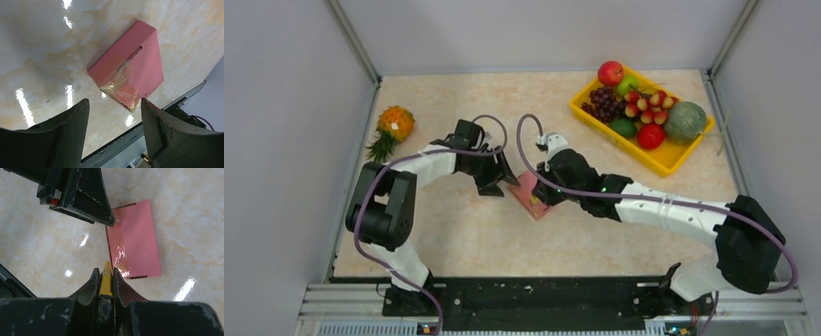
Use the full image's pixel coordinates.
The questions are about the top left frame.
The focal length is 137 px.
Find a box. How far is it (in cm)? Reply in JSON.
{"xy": [139, 59], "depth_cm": 14.7}
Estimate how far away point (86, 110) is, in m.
0.13
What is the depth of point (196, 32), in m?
0.26
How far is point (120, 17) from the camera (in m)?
0.13
